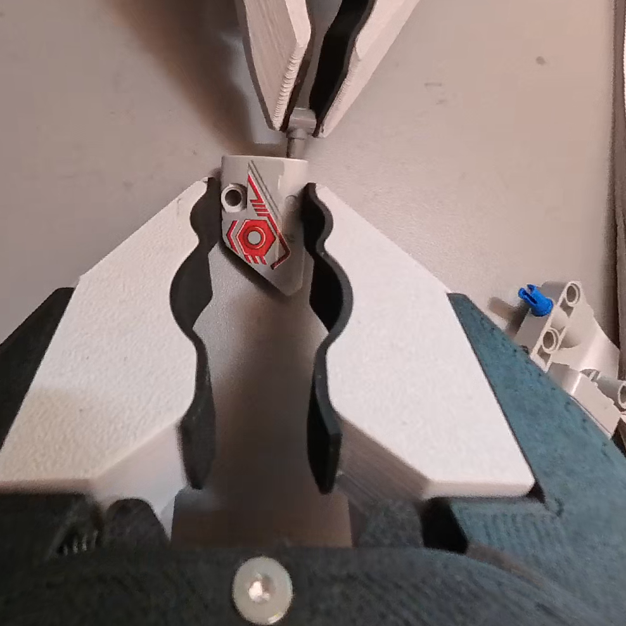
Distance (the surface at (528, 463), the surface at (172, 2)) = 164 mm
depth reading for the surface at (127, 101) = 146 mm
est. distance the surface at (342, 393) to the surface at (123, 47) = 136 mm
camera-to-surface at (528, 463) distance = 72 mm
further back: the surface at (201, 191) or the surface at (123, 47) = the surface at (123, 47)
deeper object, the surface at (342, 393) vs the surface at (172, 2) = the surface at (172, 2)
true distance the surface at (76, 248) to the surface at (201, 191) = 46 mm
